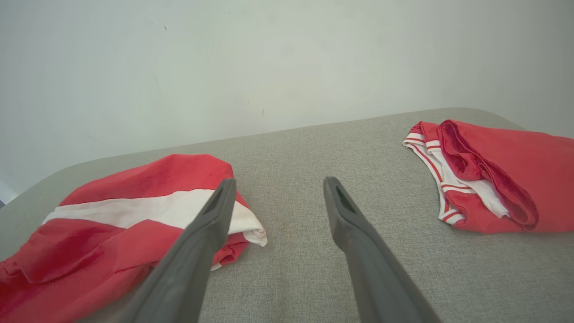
1. How far away does the garment at pixel (148, 179) sit from the point where this was shot? Report lengths in mm. Leave out the unit.
256
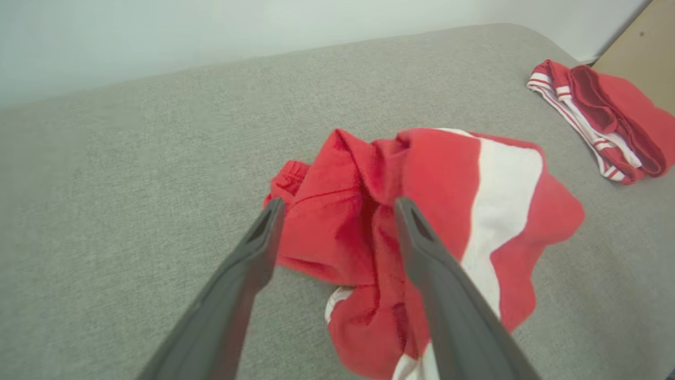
2. How far away does the bunched red cloth at pixel (452, 209) sit from the point where this was shot? Report lengths in mm. Leave out the unit.
126
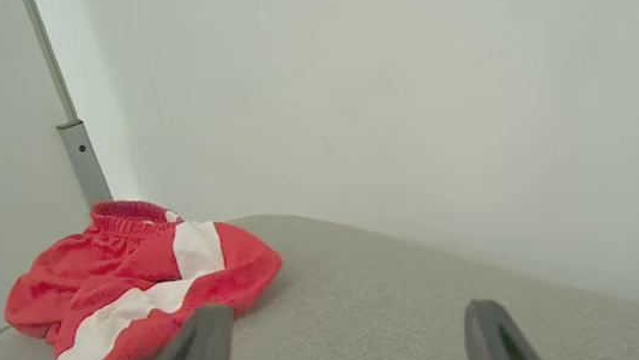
3. How far away does the garment at pixel (128, 291) sit from the point where this was shot? Report lengths in mm. Leave out the unit.
432
